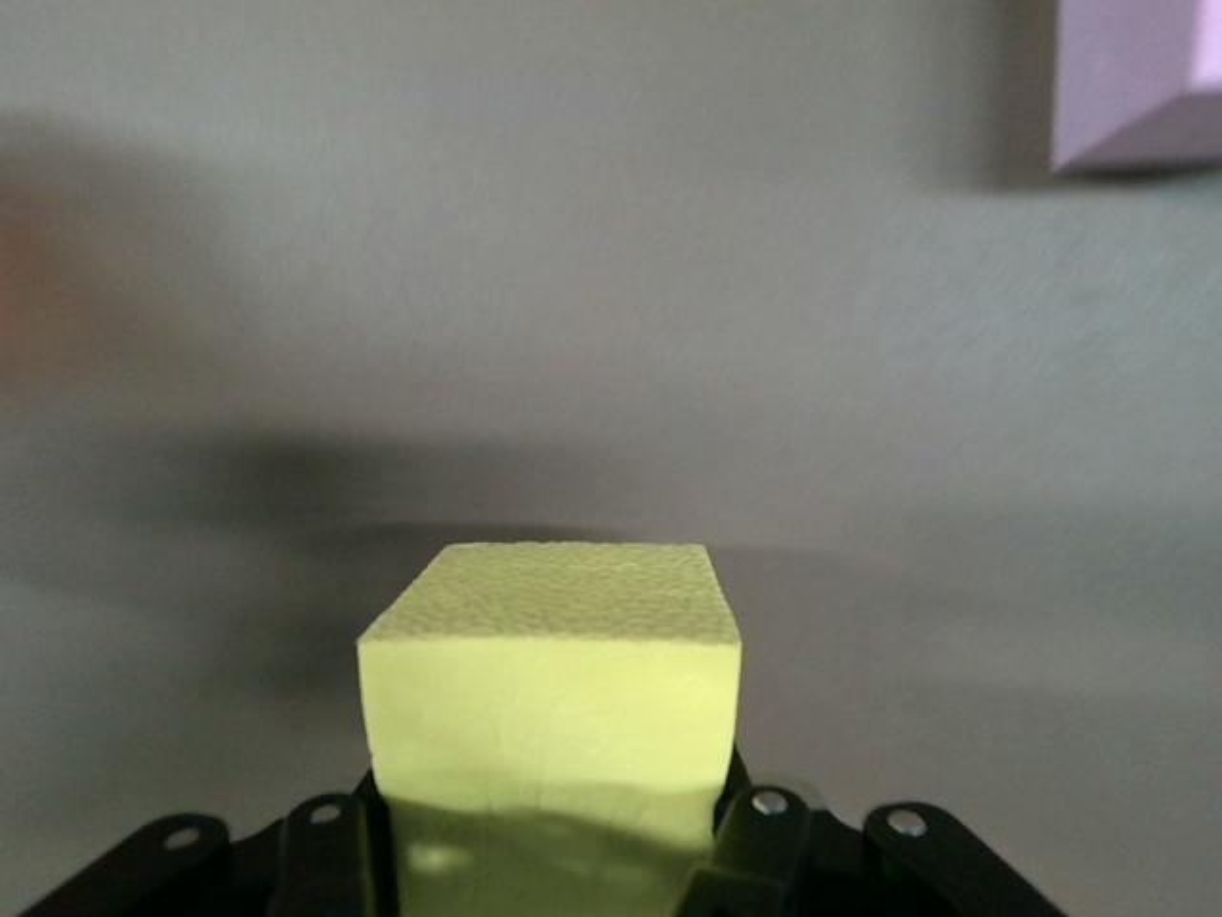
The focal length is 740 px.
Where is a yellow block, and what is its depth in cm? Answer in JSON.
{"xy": [548, 686], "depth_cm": 11.1}
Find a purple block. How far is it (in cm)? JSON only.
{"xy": [1138, 62], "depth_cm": 17.0}
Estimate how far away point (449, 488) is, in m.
0.240
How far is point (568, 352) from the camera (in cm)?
23.1
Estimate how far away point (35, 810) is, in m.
0.271
